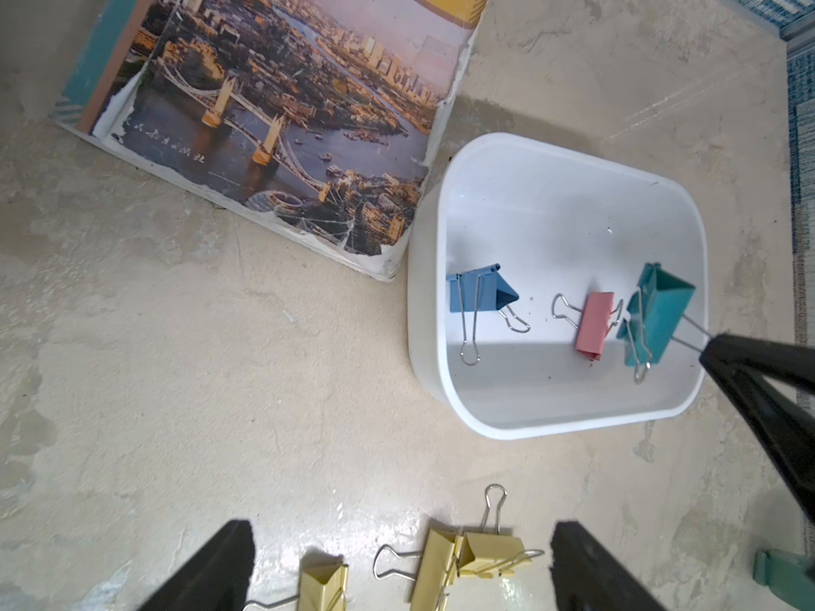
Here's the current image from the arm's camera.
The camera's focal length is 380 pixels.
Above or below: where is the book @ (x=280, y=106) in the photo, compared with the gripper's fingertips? above
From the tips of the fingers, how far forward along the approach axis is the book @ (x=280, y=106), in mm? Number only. 175
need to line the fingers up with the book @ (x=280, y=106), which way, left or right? left
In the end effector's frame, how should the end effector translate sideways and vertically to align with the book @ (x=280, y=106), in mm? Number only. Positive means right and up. [-69, 96]
